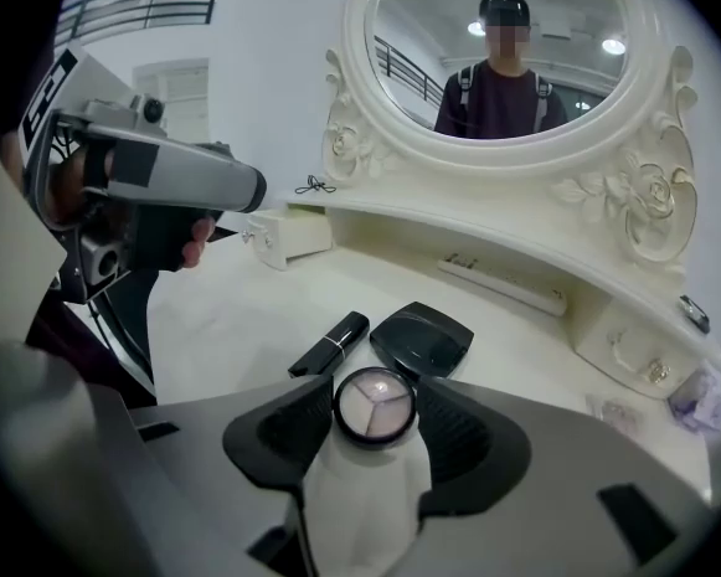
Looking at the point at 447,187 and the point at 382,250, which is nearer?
the point at 447,187

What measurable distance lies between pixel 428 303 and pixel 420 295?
1.6 cm

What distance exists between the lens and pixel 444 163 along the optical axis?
0.227 m

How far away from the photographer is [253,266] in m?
0.290

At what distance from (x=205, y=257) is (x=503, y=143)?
0.548 m

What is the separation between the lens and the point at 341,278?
0.254 meters

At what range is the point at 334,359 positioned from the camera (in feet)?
0.431

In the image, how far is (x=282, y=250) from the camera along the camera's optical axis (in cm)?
26.1

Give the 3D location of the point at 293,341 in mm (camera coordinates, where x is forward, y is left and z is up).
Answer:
(165, 61, -49)

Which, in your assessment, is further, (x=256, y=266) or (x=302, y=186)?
(x=302, y=186)

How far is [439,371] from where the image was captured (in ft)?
0.378

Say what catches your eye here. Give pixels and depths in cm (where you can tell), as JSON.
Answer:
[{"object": "black square compact", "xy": [421, 338], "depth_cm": 13.9}, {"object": "small round eyeshadow compact", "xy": [376, 410]}, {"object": "black lipstick", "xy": [329, 344], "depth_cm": 13.6}]

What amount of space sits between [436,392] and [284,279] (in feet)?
0.755

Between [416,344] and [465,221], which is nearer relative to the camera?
[416,344]

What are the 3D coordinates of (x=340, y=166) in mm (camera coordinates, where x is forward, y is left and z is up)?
(376, 47, 272)

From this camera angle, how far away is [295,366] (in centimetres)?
12.4

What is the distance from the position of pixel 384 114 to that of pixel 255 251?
1.051 ft

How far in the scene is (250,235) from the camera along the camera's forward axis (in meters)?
0.296
